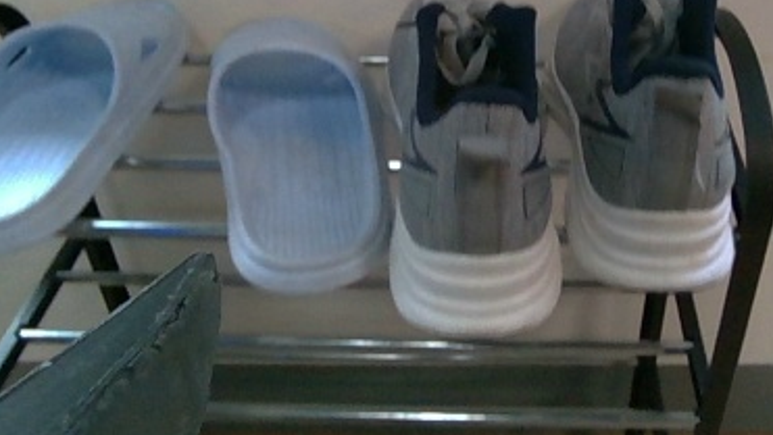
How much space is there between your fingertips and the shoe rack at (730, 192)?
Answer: Around 31 cm
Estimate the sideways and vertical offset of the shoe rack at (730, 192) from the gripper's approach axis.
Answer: Right: 10 cm, then down: 17 cm
